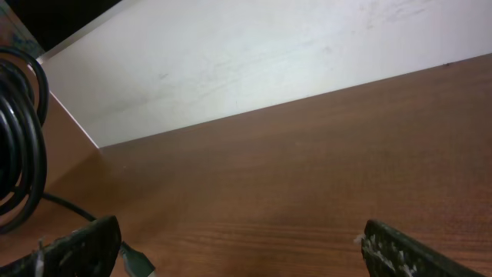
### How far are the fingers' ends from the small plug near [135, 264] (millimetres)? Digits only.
200

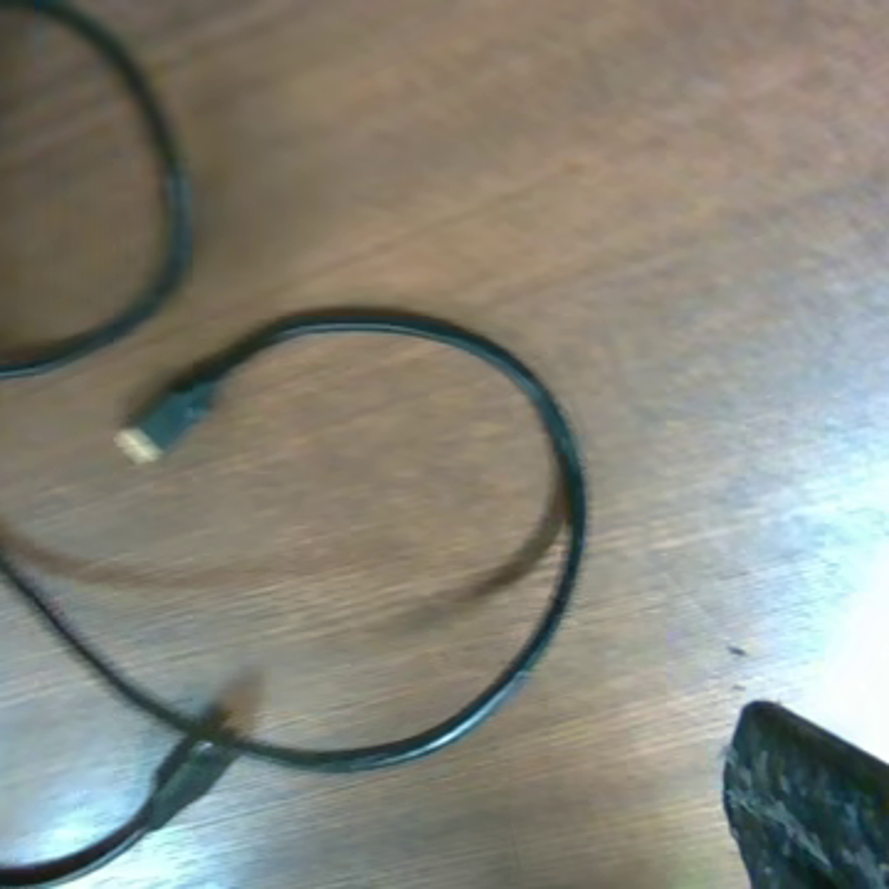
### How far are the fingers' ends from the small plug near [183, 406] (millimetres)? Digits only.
175

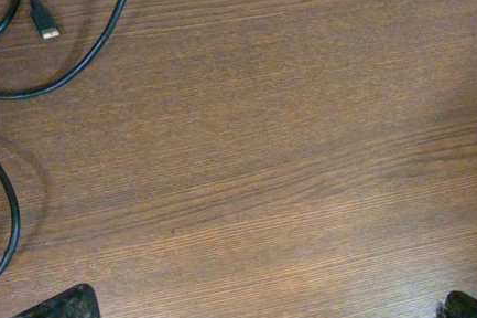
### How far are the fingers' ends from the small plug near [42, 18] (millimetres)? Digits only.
335

